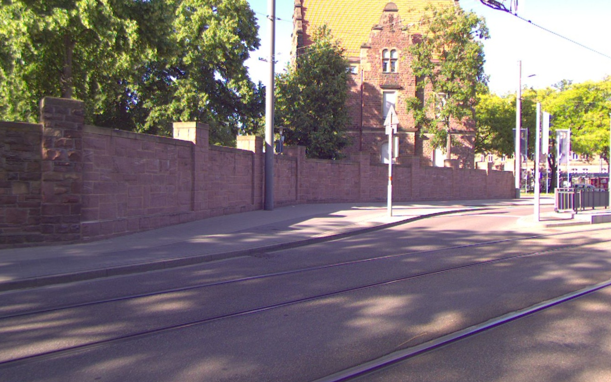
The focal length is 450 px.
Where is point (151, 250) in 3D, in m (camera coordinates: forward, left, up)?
(8.02, 2.77, -1.03)

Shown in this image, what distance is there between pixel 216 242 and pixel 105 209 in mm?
2621

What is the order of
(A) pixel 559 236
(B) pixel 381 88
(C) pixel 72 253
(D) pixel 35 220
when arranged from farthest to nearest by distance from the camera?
(B) pixel 381 88
(A) pixel 559 236
(D) pixel 35 220
(C) pixel 72 253

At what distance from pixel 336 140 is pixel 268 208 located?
39.1 feet

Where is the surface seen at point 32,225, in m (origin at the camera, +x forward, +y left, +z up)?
(8.39, 5.27, -0.64)

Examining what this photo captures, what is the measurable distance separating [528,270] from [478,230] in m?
5.64

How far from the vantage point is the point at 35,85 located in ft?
60.5

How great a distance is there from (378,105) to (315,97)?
19.1 metres

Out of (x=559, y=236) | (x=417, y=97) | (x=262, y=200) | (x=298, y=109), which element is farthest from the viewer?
(x=417, y=97)

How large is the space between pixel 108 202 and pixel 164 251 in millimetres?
2528

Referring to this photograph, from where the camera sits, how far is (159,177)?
37.2 feet

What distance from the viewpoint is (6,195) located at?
8.11 metres

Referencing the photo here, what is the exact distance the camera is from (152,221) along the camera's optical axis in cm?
1098

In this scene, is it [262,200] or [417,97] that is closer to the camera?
[262,200]

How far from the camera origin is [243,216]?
13307 millimetres

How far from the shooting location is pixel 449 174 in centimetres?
3135

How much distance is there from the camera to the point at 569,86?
53.8 m

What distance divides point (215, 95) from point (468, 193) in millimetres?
19871

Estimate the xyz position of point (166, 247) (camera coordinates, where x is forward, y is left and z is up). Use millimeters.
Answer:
(8330, 2611, -1015)

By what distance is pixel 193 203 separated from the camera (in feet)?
41.7

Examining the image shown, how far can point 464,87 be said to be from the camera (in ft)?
123

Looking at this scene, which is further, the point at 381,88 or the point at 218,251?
the point at 381,88

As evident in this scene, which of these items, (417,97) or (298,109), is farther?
(417,97)
